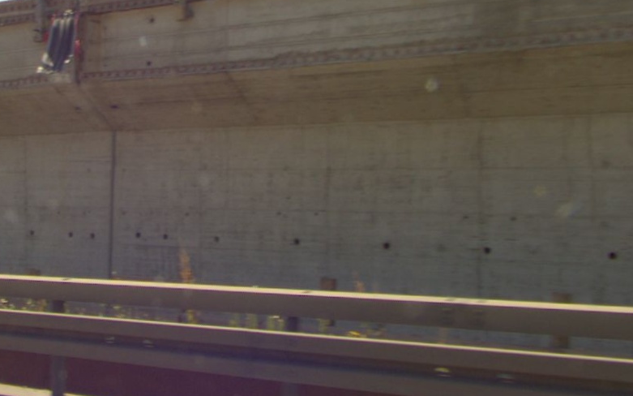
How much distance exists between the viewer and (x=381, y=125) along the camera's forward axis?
9.88 m

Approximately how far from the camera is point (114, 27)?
387 inches

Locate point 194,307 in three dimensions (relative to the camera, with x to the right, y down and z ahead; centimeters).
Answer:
(-85, 75, 560)

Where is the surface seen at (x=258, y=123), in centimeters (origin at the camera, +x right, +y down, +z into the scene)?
(-75, -92, 1031)

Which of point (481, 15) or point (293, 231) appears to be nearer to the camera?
point (481, 15)

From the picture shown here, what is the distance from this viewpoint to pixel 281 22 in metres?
9.15

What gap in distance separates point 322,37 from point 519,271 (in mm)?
3283

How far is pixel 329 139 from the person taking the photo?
1010 cm

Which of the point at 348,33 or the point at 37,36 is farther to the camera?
the point at 37,36

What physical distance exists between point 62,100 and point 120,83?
111 cm

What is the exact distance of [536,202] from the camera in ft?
30.9

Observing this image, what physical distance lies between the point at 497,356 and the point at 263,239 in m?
3.40

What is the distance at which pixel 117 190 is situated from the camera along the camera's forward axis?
36.2 ft

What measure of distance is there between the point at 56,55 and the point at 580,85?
19.3 ft

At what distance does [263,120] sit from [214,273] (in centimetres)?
207

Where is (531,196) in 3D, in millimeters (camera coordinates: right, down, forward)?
(2254, -11, 9434)

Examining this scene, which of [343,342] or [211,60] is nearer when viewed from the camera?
[343,342]

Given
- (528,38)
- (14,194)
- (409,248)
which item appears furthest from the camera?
(14,194)

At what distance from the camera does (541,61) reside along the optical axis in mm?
8510

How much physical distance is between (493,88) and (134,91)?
4224mm

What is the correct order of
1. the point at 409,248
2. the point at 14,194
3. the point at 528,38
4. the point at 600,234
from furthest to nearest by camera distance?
the point at 14,194
the point at 409,248
the point at 600,234
the point at 528,38

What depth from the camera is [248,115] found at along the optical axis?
10128 mm

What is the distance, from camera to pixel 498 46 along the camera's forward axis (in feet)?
27.8
